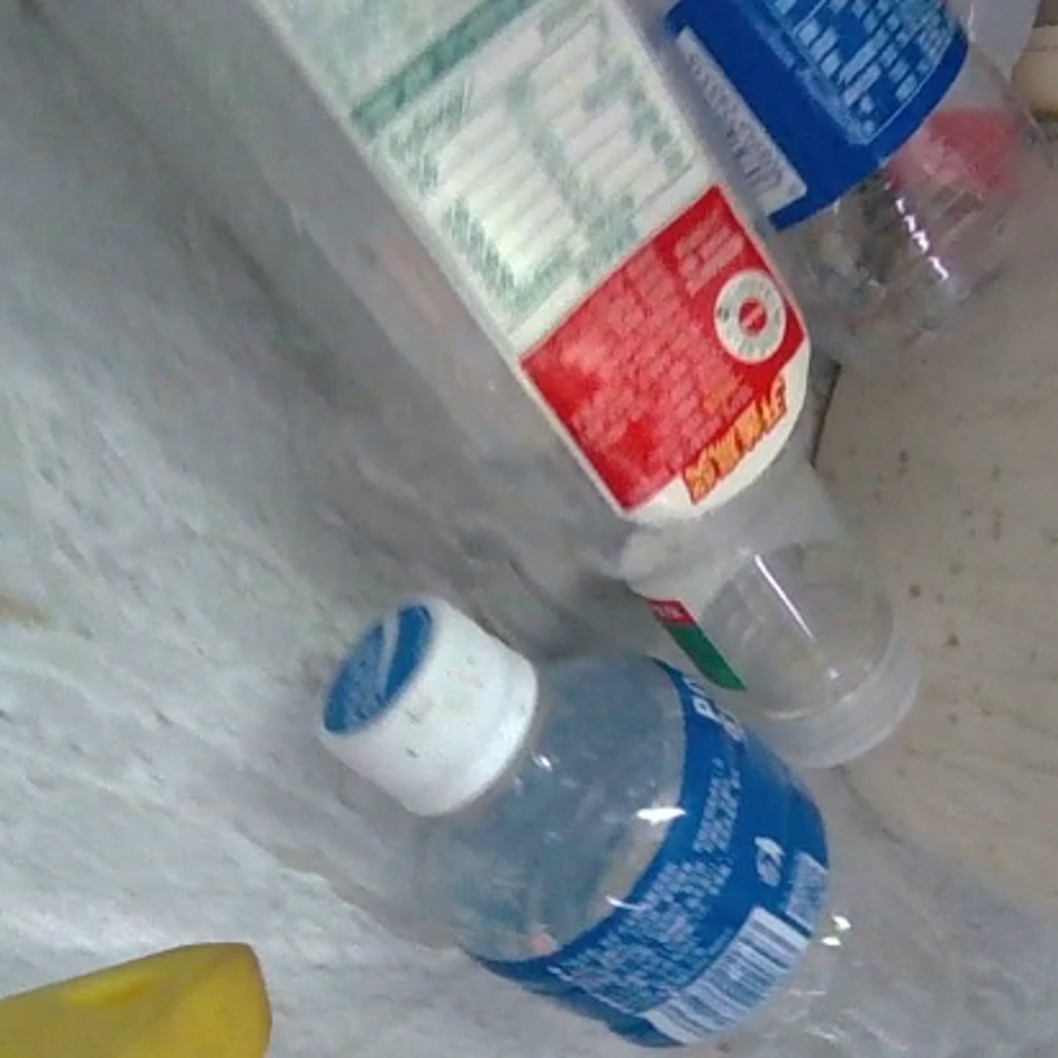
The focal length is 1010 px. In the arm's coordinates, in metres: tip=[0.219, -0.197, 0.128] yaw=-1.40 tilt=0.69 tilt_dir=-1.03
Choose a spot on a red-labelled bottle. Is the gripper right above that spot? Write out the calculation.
Red-labelled bottle: pixel (591, 258)
Where the gripper would land: (351, 758)
Error right in the picture ≈ 0.029 m
Error up in the picture ≈ 0.073 m
Picture right, in the arm's axes = (cos(yaw), sin(yaw)) = (cos(-1.40), sin(-1.40)) = (0.170, -0.985)
Picture up, in the arm's axes = (-sin(yaw), cos(yaw)) = (0.985, 0.170)
Move = error right × picture right + error up × picture up = 0.029 × (0.170, -0.985) + 0.073 × (0.985, 0.170) = (0.077, -0.016) m
New position = tip + move = (0.219, -0.197) + (0.077, -0.016) = (0.296, -0.213) m
Distance to move = √(0.077² + (-0.016)²) = 0.079 m
Lined up (within 0.02 m)? 0.079 ≥ 0.02, so no
